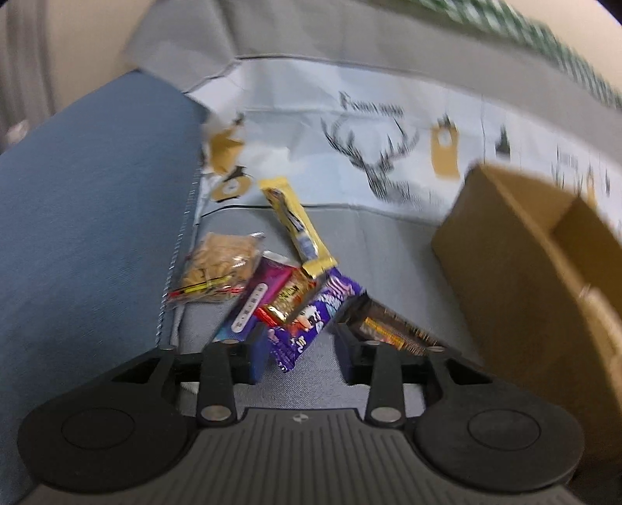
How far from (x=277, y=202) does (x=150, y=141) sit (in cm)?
14.8

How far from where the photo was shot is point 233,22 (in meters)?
0.32

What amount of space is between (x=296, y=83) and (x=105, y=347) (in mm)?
430

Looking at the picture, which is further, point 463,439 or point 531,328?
point 531,328

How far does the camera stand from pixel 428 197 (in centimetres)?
42.5

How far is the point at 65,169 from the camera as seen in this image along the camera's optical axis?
129mm

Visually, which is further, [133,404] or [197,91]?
[197,91]

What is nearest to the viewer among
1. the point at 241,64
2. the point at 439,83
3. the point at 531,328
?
the point at 531,328

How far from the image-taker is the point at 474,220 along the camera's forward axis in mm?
265

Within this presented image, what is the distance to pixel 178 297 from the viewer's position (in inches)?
9.40

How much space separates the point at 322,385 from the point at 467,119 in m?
0.54

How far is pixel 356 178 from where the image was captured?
43.6 cm

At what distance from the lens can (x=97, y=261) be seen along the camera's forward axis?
0.407ft

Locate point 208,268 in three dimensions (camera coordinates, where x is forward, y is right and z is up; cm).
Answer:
(23.9, -8.0, -0.7)

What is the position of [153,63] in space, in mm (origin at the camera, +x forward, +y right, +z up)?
(299, -212, 279)

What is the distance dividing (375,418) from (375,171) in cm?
45.5

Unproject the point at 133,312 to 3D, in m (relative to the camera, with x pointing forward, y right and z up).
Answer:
(0.151, -0.101, -0.032)

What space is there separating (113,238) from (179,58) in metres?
0.32

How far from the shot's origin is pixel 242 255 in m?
0.26

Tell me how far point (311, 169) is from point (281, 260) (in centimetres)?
20.2

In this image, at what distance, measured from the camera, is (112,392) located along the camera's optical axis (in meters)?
0.06

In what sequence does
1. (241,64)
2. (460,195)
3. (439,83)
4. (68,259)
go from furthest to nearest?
(439,83)
(241,64)
(460,195)
(68,259)
